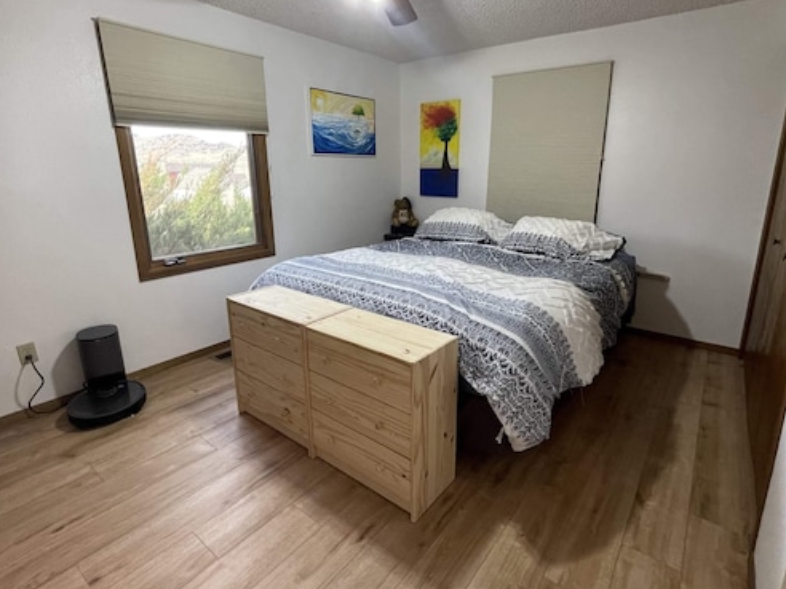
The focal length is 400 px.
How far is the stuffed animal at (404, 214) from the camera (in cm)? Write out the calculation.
Opposite edges: (404, 196), (404, 236)
Actual size: about 41.6 cm
Apparent size = 236 - 196 = 40 px
Distance = focal length * actual size / apparent size = 400 * 41.6 / 40 = 416.0 cm
